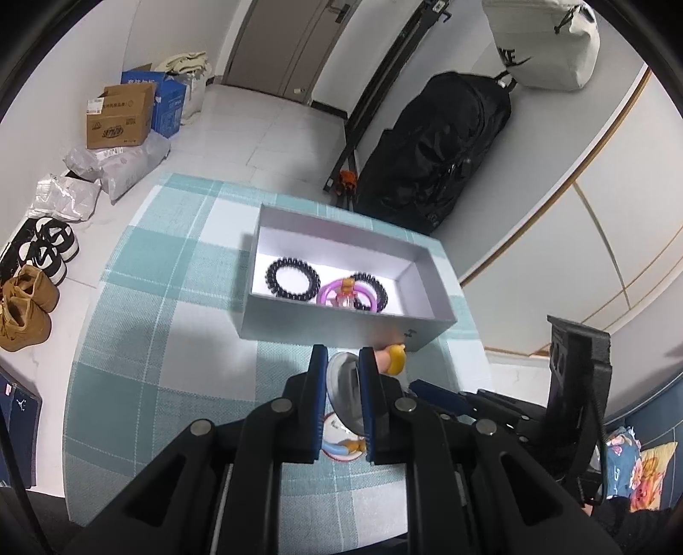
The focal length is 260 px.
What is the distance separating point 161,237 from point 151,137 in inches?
38.35

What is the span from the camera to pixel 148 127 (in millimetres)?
676

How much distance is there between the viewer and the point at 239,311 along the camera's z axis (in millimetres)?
210

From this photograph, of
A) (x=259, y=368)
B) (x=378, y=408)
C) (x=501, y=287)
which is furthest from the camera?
(x=501, y=287)

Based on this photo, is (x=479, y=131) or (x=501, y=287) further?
(x=501, y=287)

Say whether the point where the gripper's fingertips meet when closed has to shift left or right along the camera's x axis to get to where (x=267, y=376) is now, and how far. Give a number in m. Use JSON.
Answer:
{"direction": "left", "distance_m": 0.056}

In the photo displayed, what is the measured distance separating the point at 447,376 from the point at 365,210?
1.438 ft

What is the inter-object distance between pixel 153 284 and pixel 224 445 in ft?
0.59

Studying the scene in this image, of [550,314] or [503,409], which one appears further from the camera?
[550,314]

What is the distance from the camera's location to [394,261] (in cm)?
29.0

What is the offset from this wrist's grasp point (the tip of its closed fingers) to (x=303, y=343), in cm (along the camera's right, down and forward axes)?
(-3.1, 0.9, 8.3)

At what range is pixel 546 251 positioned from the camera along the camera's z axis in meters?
0.42

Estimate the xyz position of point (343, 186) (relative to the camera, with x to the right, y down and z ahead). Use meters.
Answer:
(0.010, -0.465, 1.111)

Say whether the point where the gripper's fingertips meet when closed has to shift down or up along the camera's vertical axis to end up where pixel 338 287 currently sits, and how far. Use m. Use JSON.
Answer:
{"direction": "up", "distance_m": 0.038}

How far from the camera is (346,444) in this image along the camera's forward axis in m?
0.18

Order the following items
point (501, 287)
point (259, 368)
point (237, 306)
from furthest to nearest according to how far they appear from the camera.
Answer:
point (501, 287) → point (237, 306) → point (259, 368)

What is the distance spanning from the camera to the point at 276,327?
0.19 meters

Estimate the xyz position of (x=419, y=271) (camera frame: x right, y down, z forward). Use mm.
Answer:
(87, -22, 282)

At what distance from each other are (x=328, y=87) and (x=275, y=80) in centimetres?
48.1

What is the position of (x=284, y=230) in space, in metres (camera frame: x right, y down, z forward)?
(-0.052, -0.056, 0.234)

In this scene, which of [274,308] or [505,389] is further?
[505,389]

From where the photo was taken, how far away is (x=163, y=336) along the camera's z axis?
166mm

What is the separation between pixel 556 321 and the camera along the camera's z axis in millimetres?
150

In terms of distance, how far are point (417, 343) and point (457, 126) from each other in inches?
15.20

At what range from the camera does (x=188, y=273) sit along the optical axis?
0.21m

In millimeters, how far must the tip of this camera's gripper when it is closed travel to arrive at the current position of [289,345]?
93

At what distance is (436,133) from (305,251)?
0.35 metres
